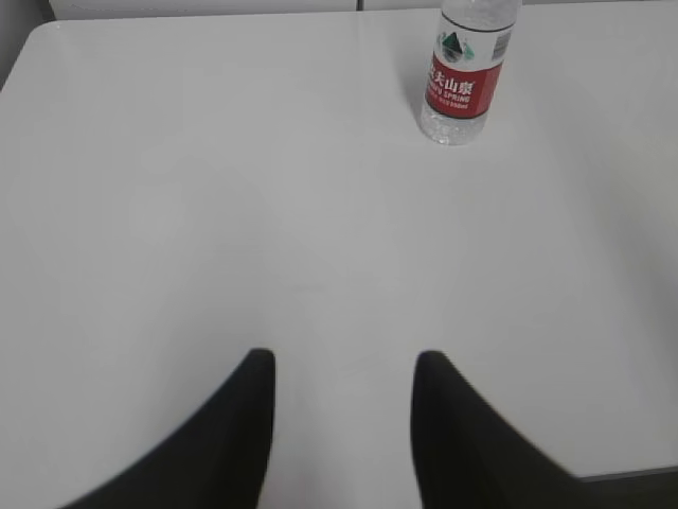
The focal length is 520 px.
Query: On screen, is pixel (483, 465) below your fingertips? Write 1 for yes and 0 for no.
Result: 1.
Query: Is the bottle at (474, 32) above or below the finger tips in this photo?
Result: In the photo, the bottle at (474, 32) is above the finger tips.
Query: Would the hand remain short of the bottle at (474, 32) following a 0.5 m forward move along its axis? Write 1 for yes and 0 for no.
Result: 0
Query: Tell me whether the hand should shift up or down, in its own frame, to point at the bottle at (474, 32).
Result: Move up.
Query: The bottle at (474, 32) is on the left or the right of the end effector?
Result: I'd say right.
